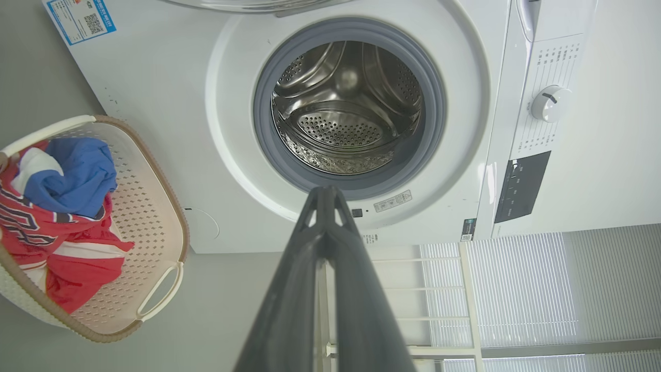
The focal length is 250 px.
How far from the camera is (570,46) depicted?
366 mm

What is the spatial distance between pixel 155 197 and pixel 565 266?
6.507 feet

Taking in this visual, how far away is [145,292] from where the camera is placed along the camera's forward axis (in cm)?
43.0

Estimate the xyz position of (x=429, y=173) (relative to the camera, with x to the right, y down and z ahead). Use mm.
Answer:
(204, -10, 506)

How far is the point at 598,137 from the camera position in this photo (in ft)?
1.471

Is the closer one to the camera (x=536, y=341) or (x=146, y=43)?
(x=146, y=43)

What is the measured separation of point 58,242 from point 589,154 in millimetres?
895

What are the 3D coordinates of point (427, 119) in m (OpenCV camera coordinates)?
(0.178, -0.107, 0.451)

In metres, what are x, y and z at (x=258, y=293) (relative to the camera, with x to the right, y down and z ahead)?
(-0.288, 0.480, 1.056)

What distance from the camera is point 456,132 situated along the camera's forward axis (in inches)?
17.86

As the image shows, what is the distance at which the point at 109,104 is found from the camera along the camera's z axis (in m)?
0.469

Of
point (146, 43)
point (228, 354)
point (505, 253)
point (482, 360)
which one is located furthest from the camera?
point (505, 253)

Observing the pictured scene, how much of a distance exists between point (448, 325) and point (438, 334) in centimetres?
7.9

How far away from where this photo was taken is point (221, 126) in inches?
19.23

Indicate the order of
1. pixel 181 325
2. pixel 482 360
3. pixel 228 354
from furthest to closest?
pixel 482 360 > pixel 228 354 > pixel 181 325

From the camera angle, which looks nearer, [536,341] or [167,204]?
[167,204]

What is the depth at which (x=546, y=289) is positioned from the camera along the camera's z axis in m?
1.423

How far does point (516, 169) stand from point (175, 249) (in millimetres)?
683

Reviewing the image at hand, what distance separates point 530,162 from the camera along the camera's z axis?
47.5 cm

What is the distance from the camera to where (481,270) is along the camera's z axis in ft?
5.165

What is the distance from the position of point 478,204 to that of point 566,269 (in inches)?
57.27

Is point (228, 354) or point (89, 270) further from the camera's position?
point (228, 354)

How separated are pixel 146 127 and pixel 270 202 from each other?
285 millimetres
